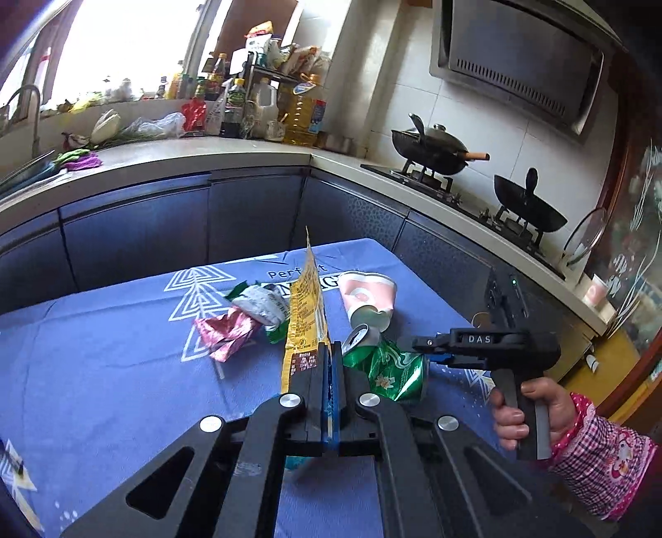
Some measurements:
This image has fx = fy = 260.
deeper of the surface at (x=339, y=253) and the surface at (x=476, y=334): the surface at (x=339, y=253)
distance the surface at (x=476, y=334) to the surface at (x=500, y=398): 7.9 centimetres
nearer item, the surface at (x=236, y=204) vs the surface at (x=491, y=135): the surface at (x=236, y=204)
